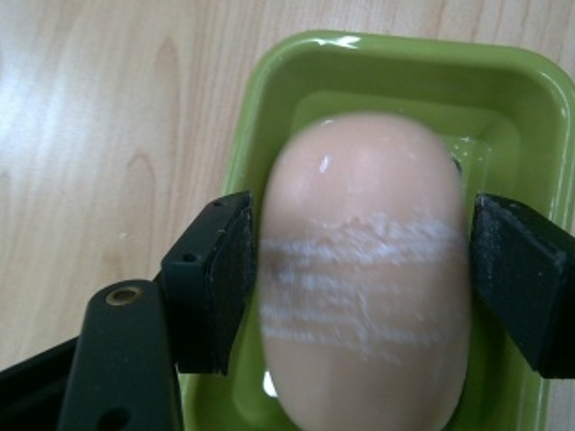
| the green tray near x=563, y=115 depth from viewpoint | 8.9 cm |
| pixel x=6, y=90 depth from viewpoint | 19.3 cm |
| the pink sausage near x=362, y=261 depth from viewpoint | 7.7 cm |
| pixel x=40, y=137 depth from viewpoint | 18.4 cm |
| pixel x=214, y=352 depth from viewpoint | 7.3 cm |
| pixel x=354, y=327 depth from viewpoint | 7.7 cm |
